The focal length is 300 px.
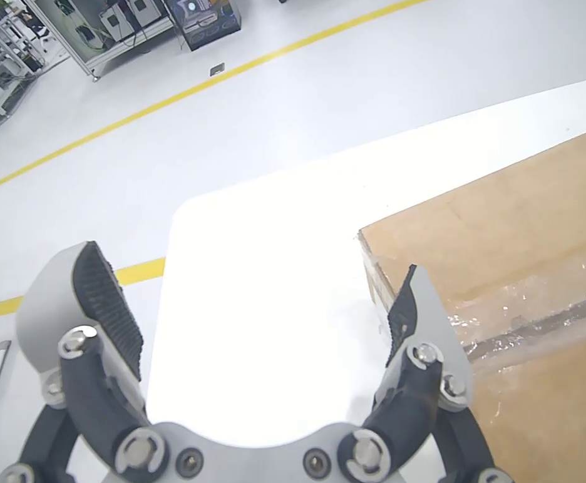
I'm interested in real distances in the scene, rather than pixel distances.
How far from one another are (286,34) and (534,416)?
8.118ft

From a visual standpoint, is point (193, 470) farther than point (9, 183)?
No

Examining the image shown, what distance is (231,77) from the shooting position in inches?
78.61

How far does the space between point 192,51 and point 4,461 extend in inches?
114.44

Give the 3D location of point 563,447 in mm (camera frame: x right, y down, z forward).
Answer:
(150, 113, 162)

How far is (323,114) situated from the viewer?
5.113 ft

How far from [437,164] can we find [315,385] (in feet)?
1.214

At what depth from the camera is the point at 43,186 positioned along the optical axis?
202.5 cm

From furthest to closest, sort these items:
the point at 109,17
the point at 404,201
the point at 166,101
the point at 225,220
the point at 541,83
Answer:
the point at 109,17
the point at 166,101
the point at 541,83
the point at 225,220
the point at 404,201

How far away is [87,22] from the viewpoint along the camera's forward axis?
246.9 cm

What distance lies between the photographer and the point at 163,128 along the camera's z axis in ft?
6.325

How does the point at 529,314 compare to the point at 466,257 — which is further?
the point at 466,257

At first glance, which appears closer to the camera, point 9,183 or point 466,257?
point 466,257

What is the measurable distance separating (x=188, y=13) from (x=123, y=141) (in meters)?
1.171

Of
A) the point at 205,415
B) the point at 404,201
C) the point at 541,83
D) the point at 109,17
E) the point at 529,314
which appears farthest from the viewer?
the point at 109,17

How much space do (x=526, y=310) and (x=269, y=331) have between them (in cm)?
29.3

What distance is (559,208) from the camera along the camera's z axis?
9.14 inches

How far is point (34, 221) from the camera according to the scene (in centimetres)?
182.7

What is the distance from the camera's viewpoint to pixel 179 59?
2393 mm

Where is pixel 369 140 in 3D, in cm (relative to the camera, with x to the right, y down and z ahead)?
(33.9, -44.9, 138.5)

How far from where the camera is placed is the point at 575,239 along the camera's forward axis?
0.217 meters

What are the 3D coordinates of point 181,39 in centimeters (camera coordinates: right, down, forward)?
(-100.6, -183.8, 261.0)

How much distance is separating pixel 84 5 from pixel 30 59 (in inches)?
81.11
